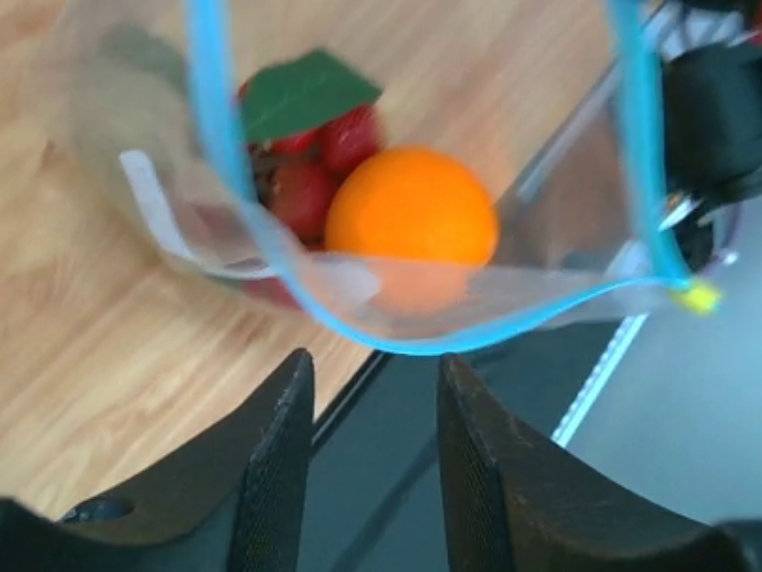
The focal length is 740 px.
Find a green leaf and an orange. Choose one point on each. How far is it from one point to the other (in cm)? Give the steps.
Green leaf: at (298, 95), depth: about 30.8 cm
Orange: at (411, 206), depth: about 30.3 cm
Difference in the image plane: about 6.7 cm
Depth difference = 30.8 - 30.3 = 0.5 cm
Total distance = sqrt(difference in the image plane^2 + depth difference^2) = sqrt(6.7^2 + 0.5^2) = 6.7 cm
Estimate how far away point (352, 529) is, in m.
0.411
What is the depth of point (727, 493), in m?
0.515
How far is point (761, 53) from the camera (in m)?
0.388
